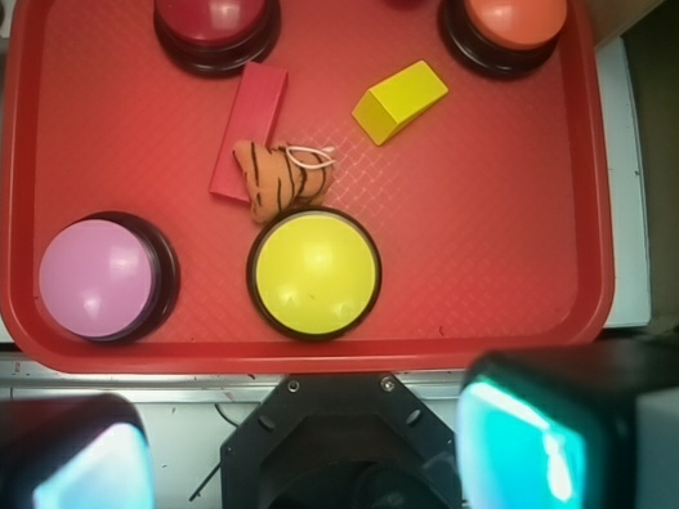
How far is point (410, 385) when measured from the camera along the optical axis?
0.942ft

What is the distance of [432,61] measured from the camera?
0.31 metres

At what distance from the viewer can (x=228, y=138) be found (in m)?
0.28

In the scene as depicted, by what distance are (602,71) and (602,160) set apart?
0.274 ft

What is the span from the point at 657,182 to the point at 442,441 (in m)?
0.25

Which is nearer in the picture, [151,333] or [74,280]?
[74,280]

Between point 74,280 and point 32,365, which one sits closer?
point 74,280

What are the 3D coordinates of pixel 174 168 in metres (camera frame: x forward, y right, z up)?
(0.284, -0.112, 0.059)

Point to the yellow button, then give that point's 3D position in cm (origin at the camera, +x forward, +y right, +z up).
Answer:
(313, 272), at (25.0, -1.5, -1.0)

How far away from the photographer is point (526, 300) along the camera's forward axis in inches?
11.79

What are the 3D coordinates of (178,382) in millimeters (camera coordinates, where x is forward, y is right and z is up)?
(274, -108, -85)

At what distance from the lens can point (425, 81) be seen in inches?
11.45

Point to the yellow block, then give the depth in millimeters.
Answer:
(400, 101), 277 millimeters

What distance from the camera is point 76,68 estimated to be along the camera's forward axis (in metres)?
0.28

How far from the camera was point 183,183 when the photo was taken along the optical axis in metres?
0.28

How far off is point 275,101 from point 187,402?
20.9 centimetres

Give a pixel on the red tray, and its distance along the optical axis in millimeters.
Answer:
(34, 143), 275 millimeters

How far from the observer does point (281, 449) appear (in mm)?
242

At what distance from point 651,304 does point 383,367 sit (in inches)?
8.41
